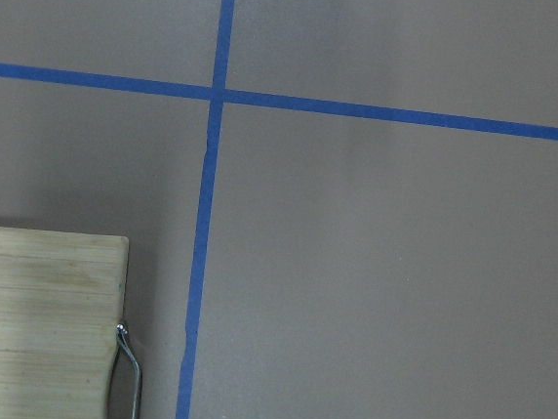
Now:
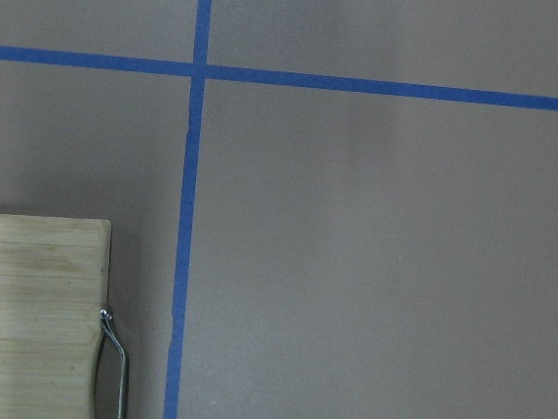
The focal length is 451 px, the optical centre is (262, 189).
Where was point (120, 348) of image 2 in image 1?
[134, 362]
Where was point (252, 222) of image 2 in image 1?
[265, 241]
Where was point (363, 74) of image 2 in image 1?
[375, 101]
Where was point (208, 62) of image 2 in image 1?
[226, 87]
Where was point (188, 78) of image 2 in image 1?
[207, 101]
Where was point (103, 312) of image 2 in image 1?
[120, 326]
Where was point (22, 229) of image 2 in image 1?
[44, 244]
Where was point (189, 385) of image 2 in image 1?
[200, 399]
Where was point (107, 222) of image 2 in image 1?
[126, 239]
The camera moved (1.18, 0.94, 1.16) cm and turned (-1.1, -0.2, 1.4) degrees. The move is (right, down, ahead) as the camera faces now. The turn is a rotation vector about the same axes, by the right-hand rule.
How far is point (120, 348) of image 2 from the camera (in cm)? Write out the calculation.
Same point in image 1: (134, 362)
Lens distortion: small
Corrected for the turn = (134, 362) rotated by (1.1, 0.2, -1.4) degrees = (141, 355)
Shift in x = 141 - 120 = 21 px
Pixels from centre = 141 - 262 = -121 px
Depth = (focal length * move right - pixels from centre * move ahead) / shift = (451 * 1.18 - (-121) * 1.16) / 21 = (532.18 - (-140.36)) / 21 = 672.54 / 21 = 32.0 cm
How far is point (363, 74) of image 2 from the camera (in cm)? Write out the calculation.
Same point in image 1: (375, 101)
Lens distortion: small
Corrected for the turn = (375, 101) rotated by (1.1, 0.2, -1.4) degrees = (375, 89)
Shift in y = 89 - 74 = 15 px
Pixels from centre = 89 - 189 = -100 px
Depth = (focal length * move down - pixels from centre * move ahead) / shift = (451 * 0.94 - (-100) * 1.16) / 15 = (423.94 - (-116)) / 15 = 539.94 / 15 = 36.0 cm
